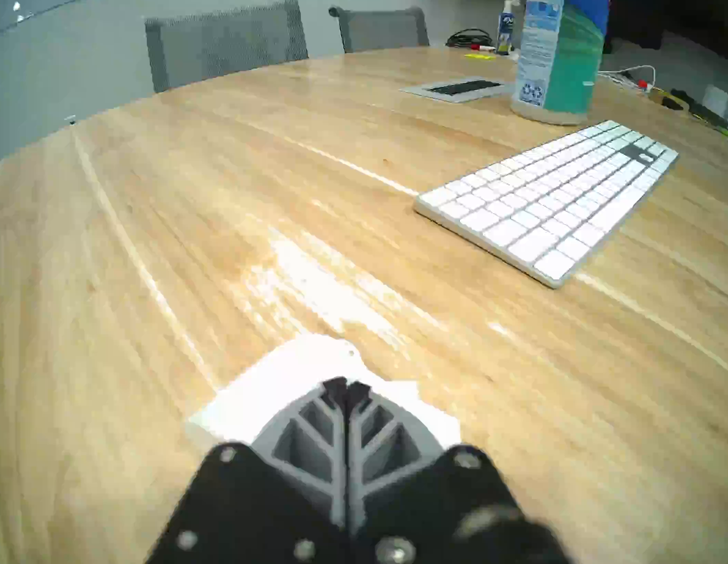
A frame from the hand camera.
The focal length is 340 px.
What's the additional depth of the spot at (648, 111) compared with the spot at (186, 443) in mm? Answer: About 470mm.
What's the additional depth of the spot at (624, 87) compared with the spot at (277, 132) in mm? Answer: About 411mm.
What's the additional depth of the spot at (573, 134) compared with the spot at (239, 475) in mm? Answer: About 302mm.
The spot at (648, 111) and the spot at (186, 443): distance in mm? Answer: About 909mm.
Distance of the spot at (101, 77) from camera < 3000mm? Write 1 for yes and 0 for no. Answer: 1
